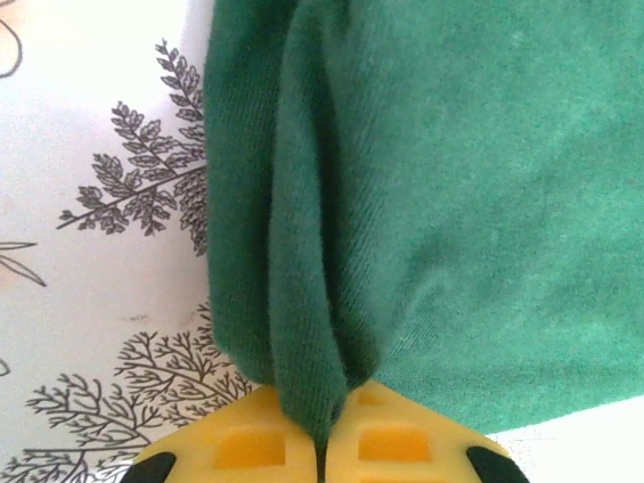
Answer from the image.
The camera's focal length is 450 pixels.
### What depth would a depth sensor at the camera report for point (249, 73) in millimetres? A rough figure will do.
73 mm

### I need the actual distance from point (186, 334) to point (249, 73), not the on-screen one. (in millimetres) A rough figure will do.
50 mm

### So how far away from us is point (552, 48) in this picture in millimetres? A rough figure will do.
92 mm

